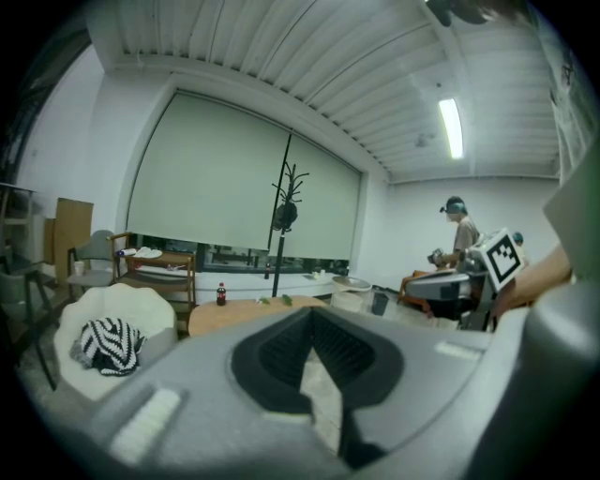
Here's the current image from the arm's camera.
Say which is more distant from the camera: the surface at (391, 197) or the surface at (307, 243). The surface at (391, 197) sits farther back.
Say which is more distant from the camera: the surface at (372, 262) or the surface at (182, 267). The surface at (372, 262) sits farther back.
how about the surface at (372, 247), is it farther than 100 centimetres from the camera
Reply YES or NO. YES
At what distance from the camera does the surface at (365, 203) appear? I'd say 266 centimetres.
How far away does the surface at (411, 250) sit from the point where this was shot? Somewhere near 268 centimetres.
